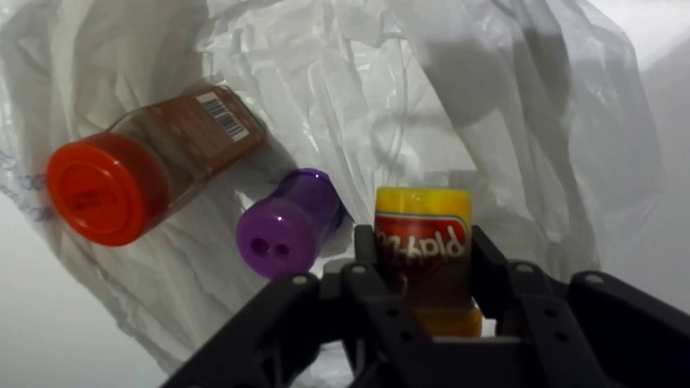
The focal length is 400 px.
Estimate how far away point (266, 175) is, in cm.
24.8
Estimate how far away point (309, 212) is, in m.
0.206
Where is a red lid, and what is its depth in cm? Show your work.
Pixel: (106, 177)
Edges: (56, 207), (165, 170)
Size in the image = sqrt((165 - 56)^2 + (207 - 170)^2) = 115 px
Physical size: about 4.4 cm
Distance = focal length * physical size / size in the image = 400 * 4.4 / 115 = 15.3 cm
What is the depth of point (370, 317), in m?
0.095
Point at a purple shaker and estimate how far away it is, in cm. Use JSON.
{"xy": [286, 225], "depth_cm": 19.3}
